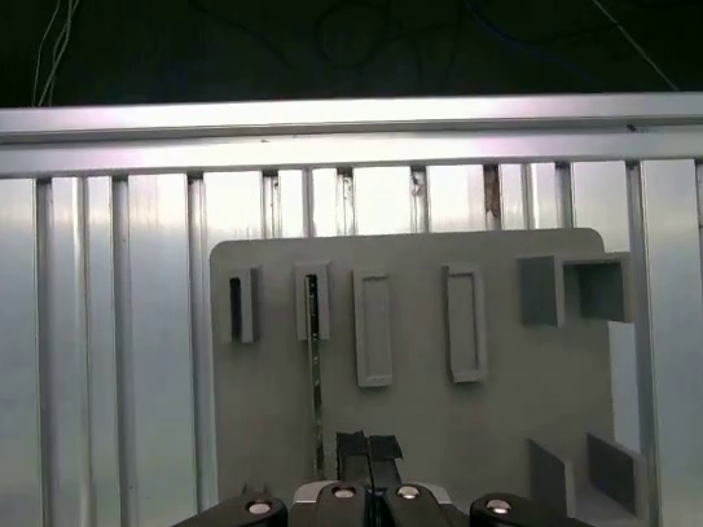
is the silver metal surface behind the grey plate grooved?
Yes, the silver metal has grooves running along it.
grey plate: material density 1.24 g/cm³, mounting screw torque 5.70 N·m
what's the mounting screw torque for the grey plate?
5.70 N·m
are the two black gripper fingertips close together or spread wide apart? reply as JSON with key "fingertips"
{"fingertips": "close together"}
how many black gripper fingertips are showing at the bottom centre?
two fingertips
Depth estimate for the grey holder plate at (436, 438), please. Use a full sentence.
The range from the camera to the grey holder plate at (436, 438) is 26.7 cm.
